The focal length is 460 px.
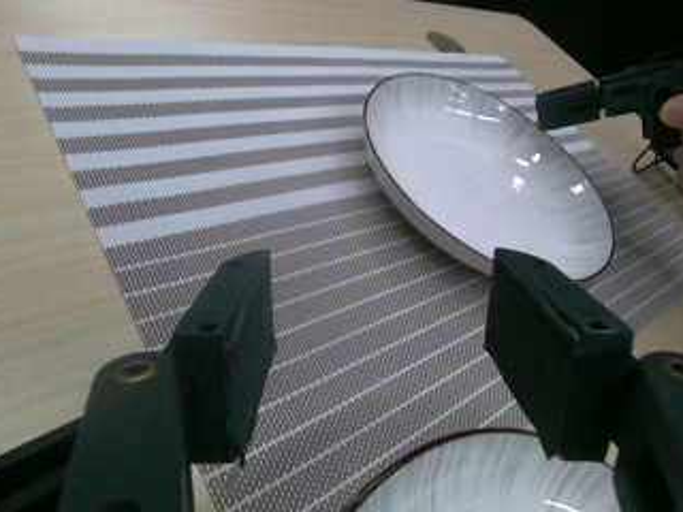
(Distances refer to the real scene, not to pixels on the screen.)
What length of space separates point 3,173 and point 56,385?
10.0 centimetres

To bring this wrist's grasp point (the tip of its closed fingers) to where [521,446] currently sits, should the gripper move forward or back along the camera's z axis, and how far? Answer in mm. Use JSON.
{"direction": "forward", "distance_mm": 53}

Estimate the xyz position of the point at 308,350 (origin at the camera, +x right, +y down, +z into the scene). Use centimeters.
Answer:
(-1.4, 4.1, 20.0)

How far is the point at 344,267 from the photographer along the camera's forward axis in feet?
0.775

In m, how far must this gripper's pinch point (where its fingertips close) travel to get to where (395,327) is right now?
0.117

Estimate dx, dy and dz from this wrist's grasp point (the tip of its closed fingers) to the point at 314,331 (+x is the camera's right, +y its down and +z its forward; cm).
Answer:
(-2.1, 2.7, 9.4)

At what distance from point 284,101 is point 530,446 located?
24.3 centimetres

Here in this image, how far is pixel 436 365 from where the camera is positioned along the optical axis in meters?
0.221

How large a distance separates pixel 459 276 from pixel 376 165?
8.0 cm

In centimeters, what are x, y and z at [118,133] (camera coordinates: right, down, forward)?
(-11.3, -6.2, 23.2)

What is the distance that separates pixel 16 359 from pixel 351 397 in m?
0.124

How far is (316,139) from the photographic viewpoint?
0.957 ft

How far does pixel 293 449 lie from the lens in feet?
0.565

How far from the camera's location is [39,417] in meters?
0.147

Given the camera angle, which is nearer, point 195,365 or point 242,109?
point 195,365

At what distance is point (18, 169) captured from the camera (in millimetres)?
197

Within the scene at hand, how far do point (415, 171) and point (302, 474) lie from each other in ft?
0.650

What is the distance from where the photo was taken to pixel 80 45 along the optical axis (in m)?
0.260

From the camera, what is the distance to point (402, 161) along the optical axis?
0.979 feet

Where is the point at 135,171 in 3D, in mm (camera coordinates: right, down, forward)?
(-100, -41, 221)

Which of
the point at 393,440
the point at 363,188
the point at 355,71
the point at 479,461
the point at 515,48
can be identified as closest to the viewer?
the point at 479,461

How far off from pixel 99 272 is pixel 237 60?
7.49 inches

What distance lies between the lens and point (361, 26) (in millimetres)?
423

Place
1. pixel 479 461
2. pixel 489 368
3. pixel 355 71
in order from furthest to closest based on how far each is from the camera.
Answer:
pixel 355 71
pixel 489 368
pixel 479 461

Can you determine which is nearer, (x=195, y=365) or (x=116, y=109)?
(x=195, y=365)

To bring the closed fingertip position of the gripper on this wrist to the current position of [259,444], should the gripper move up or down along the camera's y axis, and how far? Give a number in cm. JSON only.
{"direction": "down", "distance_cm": 6.3}

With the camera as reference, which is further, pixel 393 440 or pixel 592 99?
pixel 592 99
